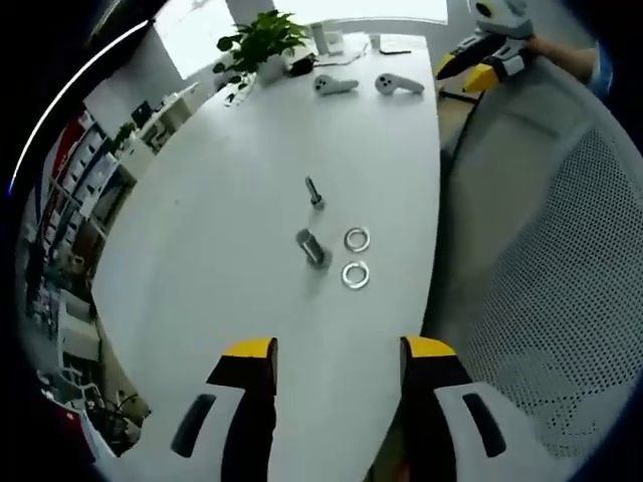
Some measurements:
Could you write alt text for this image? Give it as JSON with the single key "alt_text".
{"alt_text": "Fisheye view past black and yellow gripper jaws of a white table with bolts, metal rings and a green plant"}
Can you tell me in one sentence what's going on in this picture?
A gripper with yellow-tipped jaws faces a white table holding two metal bolts and two metal rings, with a leafy plant and two pale handheld devices at the far end.
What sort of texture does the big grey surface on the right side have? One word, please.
Mesh
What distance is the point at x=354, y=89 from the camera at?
That's 50.1 centimetres.
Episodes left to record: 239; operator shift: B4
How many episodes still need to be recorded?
There are 239 episodes left to record.
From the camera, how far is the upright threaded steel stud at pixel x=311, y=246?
About 23.8 centimetres from the camera.
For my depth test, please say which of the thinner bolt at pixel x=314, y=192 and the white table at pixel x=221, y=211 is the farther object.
The white table is farther.
